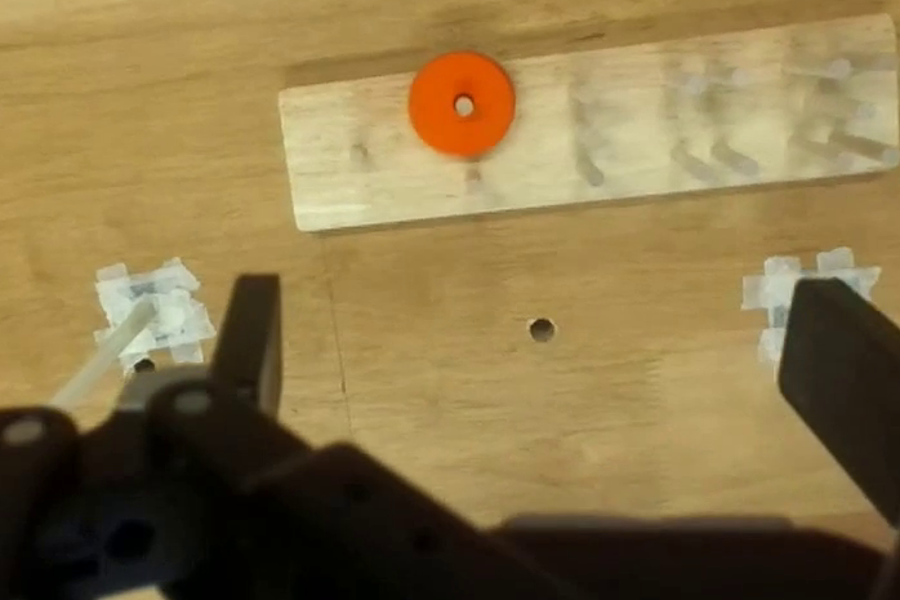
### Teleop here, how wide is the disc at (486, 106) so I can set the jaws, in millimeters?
38 mm

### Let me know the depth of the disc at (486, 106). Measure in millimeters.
334 mm

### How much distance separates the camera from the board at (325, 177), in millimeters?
352 mm

